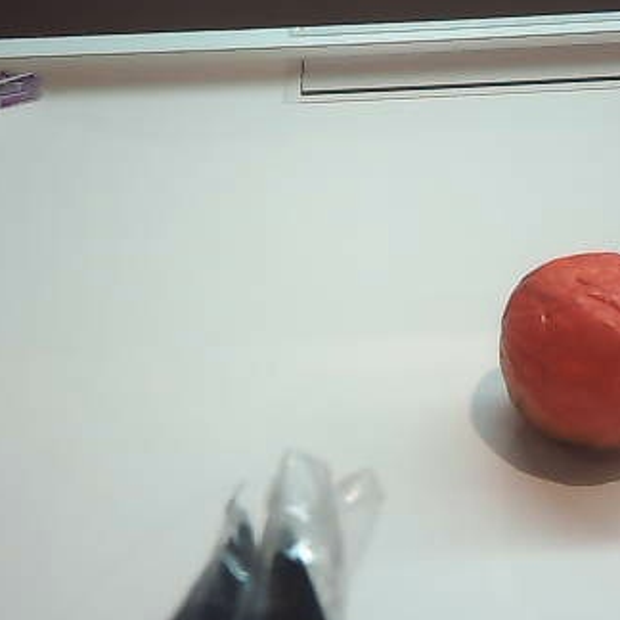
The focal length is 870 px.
Can you tell me the distance from the gripper's fingers to the orange at column 599, row 349? Tell me briefly.
Estimated at 226 millimetres.
